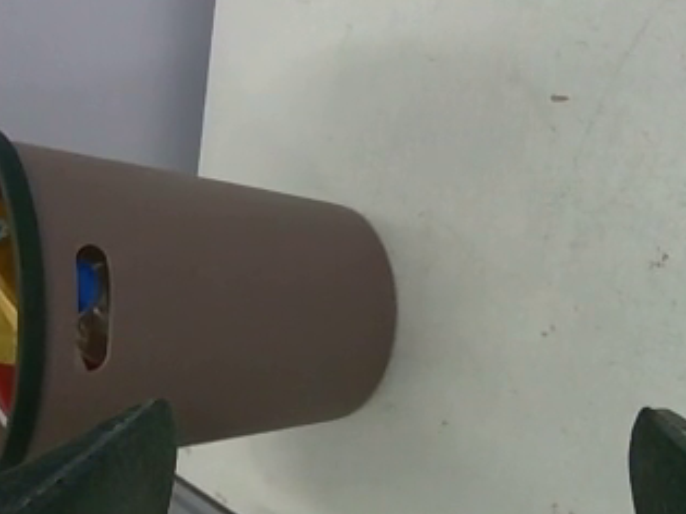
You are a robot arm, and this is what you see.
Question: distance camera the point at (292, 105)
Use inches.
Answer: 26.7 inches

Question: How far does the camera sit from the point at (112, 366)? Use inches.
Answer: 17.7 inches

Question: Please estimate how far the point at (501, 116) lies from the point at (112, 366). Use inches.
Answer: 10.3 inches

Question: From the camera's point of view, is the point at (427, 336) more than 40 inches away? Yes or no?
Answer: no

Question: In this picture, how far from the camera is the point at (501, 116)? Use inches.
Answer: 20.1 inches

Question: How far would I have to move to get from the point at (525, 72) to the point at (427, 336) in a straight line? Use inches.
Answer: 6.9 inches

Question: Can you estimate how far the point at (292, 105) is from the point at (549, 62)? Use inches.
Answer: 9.8 inches

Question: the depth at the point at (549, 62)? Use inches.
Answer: 19.1 inches

